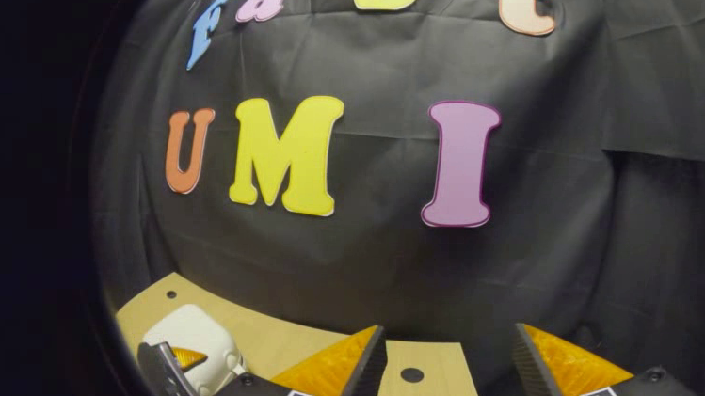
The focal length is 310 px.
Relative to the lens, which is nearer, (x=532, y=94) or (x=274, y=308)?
(x=532, y=94)

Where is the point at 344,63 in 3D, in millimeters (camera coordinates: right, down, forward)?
(-42, -381, 718)

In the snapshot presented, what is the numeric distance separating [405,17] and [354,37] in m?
0.143

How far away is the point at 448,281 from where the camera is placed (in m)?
0.701

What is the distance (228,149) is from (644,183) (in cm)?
110.4

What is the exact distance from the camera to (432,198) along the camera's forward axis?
26.51 inches

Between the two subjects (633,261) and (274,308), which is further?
(274,308)

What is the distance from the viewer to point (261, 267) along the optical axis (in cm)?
81.6

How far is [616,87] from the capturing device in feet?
1.852

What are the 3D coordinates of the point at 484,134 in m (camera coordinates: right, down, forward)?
(0.289, -0.168, 0.641)

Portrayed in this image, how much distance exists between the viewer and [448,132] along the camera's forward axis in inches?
25.72

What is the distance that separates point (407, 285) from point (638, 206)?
0.643 m

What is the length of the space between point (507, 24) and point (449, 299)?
84.1 centimetres

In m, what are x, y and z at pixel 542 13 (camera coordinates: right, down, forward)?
(0.472, -0.617, 0.606)

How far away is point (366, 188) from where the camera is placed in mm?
704

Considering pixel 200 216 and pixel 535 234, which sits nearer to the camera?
pixel 535 234

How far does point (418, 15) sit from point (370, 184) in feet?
1.704

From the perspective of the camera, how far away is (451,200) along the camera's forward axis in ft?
2.178

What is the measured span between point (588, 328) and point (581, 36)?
39.14 inches

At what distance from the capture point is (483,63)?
2.122 feet

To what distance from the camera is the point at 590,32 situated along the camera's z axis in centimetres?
58.0
